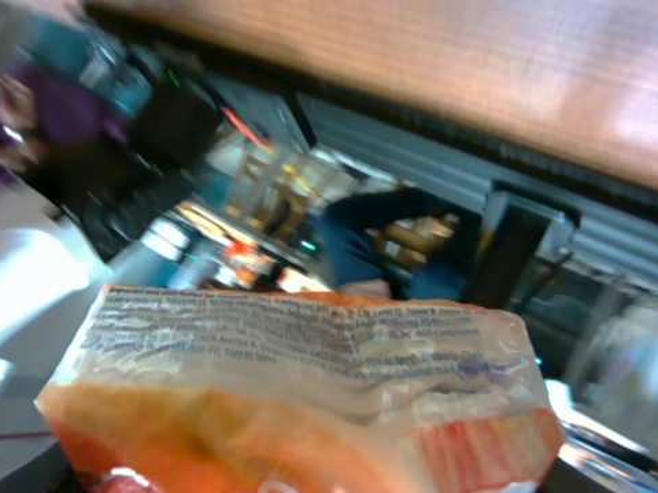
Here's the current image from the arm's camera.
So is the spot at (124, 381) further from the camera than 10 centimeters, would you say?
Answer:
No.
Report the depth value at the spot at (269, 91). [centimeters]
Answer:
Around 29.5 centimeters.
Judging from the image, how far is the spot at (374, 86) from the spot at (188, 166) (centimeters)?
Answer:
Around 15.8 centimeters.
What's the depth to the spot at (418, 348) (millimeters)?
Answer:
Around 72 millimeters.
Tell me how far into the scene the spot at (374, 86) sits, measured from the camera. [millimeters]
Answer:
Around 263 millimeters.
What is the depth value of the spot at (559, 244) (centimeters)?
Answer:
Around 24.4 centimeters.
